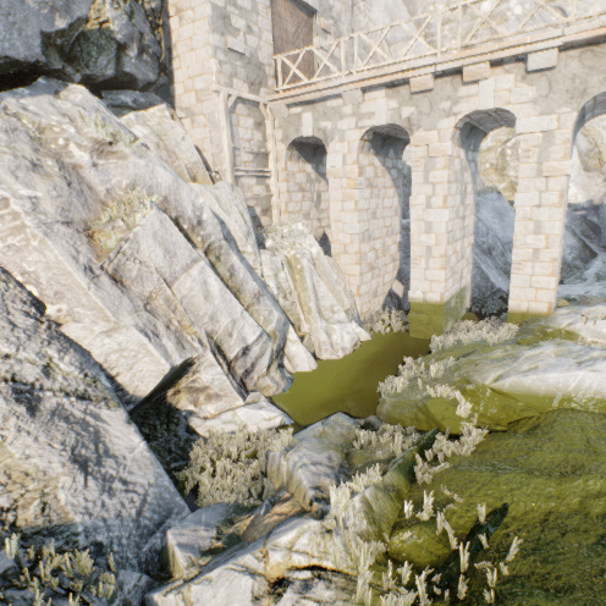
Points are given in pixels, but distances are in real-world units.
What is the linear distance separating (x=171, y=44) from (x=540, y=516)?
616 inches

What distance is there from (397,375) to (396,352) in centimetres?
202

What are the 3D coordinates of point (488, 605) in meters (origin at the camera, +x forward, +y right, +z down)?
(3.89, 1.88, 3.06)

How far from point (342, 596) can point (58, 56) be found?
1179 cm

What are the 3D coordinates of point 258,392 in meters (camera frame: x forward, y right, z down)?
(9.74, -1.08, 2.21)

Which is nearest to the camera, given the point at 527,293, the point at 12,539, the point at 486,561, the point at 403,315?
the point at 486,561

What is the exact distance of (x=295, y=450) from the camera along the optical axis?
697 cm

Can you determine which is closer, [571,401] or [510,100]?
[571,401]

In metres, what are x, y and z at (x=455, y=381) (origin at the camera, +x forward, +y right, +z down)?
(7.48, 2.98, 1.54)

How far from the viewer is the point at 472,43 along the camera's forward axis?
32.5 ft

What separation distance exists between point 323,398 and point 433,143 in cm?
797

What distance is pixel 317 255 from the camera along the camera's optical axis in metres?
13.4

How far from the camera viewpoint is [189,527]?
5.92 m

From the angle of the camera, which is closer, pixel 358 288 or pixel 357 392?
pixel 357 392

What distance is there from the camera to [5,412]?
5.80 metres

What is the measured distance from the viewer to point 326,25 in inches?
650

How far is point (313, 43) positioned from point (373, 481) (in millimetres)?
17310

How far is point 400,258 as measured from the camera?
16804 mm

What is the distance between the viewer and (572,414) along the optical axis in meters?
6.12

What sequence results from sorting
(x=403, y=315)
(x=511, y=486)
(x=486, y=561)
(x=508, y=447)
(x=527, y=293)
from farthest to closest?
(x=403, y=315) → (x=527, y=293) → (x=508, y=447) → (x=511, y=486) → (x=486, y=561)

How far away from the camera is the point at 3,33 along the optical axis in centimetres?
776

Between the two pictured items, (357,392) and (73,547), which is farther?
(357,392)

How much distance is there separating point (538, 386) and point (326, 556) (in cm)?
462
